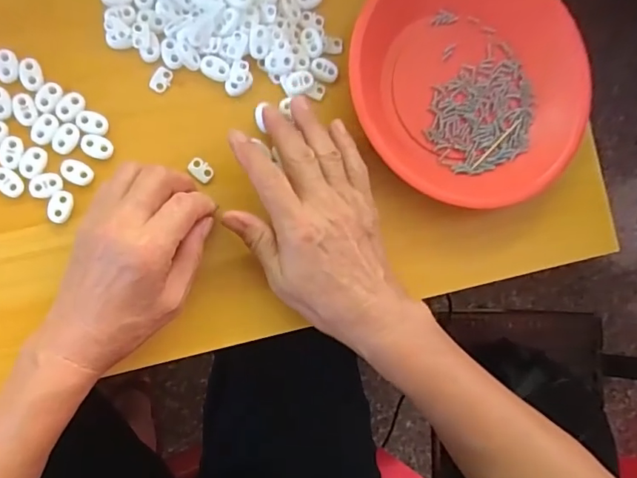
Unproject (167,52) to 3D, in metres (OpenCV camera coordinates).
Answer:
(-0.113, -0.135, 0.369)

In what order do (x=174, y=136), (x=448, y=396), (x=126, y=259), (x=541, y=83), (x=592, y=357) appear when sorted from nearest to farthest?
(x=126, y=259)
(x=448, y=396)
(x=174, y=136)
(x=541, y=83)
(x=592, y=357)

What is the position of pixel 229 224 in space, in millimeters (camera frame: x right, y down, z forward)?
(-63, -8, 338)

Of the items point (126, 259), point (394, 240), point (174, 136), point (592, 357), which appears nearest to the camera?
point (126, 259)

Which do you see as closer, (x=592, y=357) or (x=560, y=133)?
(x=560, y=133)

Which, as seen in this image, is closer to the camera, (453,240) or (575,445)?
(575,445)

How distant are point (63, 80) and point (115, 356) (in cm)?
20.1

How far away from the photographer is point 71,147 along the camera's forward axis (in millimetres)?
335

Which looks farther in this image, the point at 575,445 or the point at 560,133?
the point at 560,133

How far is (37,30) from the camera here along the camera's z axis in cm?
34.0

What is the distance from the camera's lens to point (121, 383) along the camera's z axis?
73.3 centimetres

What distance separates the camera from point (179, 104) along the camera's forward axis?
373 millimetres

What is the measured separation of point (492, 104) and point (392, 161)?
0.370 feet

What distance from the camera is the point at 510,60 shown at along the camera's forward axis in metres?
0.462

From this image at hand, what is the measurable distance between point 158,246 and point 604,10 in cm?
128.1

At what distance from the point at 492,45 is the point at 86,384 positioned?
41.2 cm

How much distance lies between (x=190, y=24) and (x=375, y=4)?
0.457 feet

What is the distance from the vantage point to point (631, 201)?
48.11 inches

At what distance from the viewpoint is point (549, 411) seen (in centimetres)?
67.9

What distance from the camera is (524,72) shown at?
0.467 m

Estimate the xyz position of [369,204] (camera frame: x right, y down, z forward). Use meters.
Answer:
(0.031, -0.022, 0.362)

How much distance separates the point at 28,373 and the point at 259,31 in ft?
0.938

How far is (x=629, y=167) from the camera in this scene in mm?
1236
